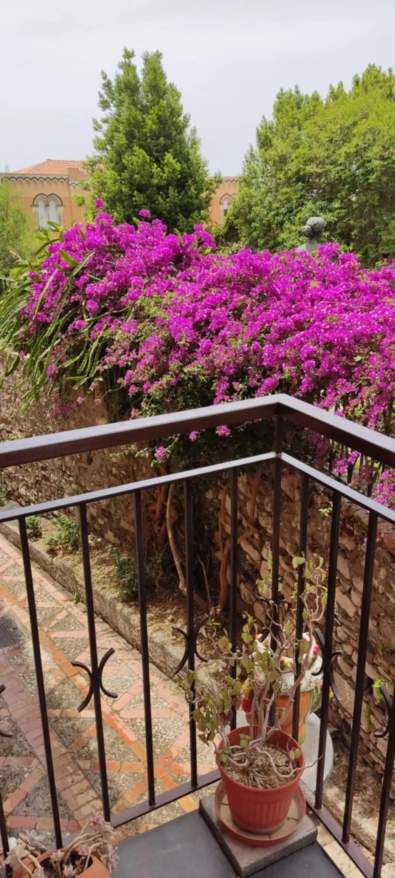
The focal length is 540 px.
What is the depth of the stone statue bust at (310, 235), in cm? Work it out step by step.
Endpoints: (317, 216), (305, 251)
Actual size ≈ 36.3 cm
Size in pixels = √((317 - 305)² + (251 - 216)²) = 37 px
Depth = focal length × actual size / size in pixels = 540 × 36.3 / 37 = 529.8 cm
